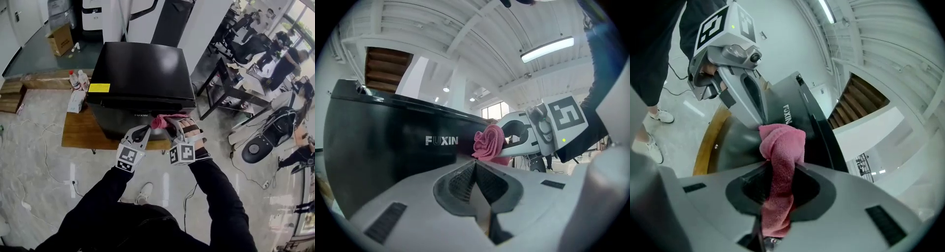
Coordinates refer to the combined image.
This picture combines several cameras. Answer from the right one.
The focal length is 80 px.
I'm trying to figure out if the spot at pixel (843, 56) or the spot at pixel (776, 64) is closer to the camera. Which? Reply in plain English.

Pretty sure it's the spot at pixel (843, 56).

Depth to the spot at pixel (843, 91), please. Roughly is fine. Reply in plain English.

Around 2.2 m.

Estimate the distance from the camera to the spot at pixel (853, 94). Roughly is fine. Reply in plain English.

Approximately 1.9 m.

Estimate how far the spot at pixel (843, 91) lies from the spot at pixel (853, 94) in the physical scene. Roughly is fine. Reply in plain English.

I get 0.3 m.

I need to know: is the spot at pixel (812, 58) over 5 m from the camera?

no

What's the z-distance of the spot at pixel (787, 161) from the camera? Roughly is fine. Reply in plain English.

Close to 0.1 m.

